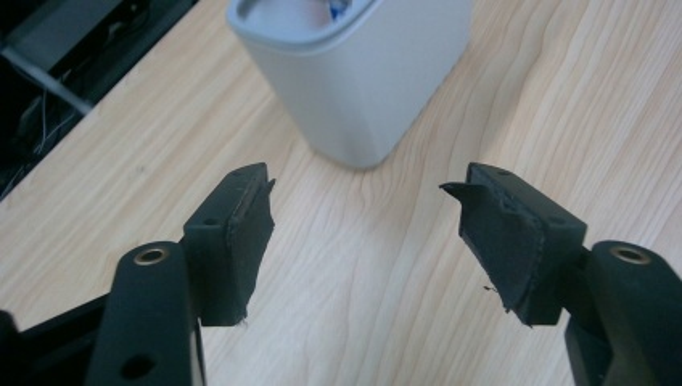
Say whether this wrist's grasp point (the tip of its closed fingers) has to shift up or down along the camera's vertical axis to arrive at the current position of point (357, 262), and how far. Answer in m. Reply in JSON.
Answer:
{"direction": "down", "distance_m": 0.036}

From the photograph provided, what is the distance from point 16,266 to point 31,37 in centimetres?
143.6

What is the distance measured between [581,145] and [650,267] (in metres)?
0.173

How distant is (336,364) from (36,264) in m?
0.274

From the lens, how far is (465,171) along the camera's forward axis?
0.723 feet

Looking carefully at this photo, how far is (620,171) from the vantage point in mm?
193

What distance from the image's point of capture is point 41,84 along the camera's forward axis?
140.2cm

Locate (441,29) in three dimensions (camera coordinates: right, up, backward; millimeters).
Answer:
(64, 102, -216)

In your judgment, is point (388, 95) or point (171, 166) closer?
point (388, 95)

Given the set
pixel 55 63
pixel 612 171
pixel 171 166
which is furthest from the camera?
pixel 55 63

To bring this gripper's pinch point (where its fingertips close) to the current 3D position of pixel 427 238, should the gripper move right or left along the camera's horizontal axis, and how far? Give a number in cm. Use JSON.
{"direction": "right", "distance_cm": 4.1}

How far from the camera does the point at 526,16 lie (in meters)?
0.263

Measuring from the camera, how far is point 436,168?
0.743ft

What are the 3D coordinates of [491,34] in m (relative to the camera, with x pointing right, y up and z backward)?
(0.116, 0.121, -0.265)

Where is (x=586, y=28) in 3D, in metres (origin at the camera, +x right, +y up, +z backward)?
(0.174, 0.115, -0.242)

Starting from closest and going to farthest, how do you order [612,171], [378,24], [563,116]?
[378,24], [612,171], [563,116]

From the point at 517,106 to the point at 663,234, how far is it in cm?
10.6

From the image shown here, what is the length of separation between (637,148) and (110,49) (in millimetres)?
2161

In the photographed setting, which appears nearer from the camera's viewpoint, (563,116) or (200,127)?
(563,116)

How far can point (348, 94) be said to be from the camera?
0.180m

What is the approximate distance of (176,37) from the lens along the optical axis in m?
0.393

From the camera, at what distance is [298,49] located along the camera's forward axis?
0.513ft

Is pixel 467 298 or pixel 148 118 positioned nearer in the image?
pixel 467 298

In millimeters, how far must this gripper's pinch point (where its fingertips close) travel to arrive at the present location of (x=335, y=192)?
128

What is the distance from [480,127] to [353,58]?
0.111m

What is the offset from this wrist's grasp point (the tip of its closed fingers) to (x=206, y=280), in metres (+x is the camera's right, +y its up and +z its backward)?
(-0.040, -0.013, 0.037)

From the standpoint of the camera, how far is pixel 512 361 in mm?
168
